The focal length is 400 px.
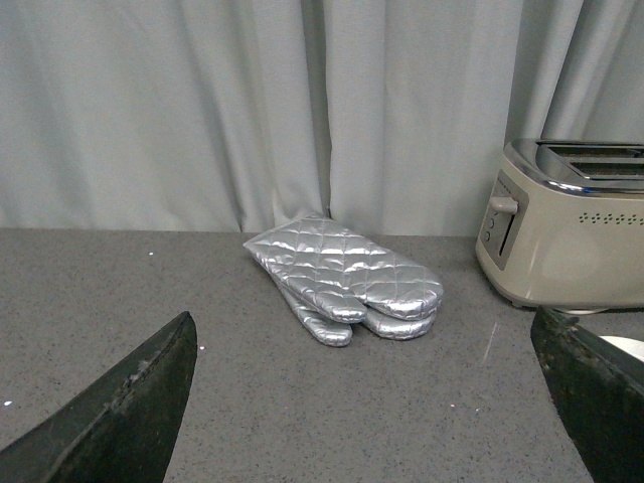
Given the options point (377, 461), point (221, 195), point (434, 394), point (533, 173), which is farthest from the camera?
point (221, 195)

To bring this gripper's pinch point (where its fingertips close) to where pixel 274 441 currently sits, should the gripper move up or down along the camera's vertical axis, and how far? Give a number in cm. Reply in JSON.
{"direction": "down", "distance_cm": 16.1}

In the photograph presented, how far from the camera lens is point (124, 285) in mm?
558

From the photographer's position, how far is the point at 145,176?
0.63 m

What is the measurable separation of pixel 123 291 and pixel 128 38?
1.103 feet

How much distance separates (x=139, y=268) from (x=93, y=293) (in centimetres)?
7.3

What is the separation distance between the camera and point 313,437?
0.38 m

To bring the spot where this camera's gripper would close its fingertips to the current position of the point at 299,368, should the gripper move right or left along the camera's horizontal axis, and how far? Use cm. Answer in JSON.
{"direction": "left", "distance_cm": 3.5}

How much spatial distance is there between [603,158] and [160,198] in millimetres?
637

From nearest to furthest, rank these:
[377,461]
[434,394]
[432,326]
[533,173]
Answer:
[377,461] → [434,394] → [533,173] → [432,326]

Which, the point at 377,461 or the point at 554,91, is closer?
the point at 377,461

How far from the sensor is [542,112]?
1.867 ft

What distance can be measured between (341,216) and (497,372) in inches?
12.93

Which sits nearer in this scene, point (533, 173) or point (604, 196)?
point (604, 196)

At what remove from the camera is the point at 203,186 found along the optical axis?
2.102ft

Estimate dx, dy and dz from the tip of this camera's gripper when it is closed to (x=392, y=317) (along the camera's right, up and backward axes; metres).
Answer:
(0.076, -0.066, -0.383)

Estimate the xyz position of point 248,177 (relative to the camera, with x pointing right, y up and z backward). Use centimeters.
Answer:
(-11.7, 11.1, -64.1)

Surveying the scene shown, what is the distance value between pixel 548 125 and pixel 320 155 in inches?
13.63

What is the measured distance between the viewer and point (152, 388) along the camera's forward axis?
7.6 cm

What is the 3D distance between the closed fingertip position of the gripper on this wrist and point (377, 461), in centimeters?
31.1

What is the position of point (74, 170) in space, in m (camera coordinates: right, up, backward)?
(-0.391, 0.122, -0.631)

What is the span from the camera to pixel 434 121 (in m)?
0.58

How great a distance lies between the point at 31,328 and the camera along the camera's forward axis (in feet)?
1.58

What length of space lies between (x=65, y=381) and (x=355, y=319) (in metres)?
0.32

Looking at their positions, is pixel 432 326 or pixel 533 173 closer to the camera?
pixel 533 173

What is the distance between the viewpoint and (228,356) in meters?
0.46

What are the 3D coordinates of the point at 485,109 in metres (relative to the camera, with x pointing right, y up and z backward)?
(0.231, 0.195, -0.564)
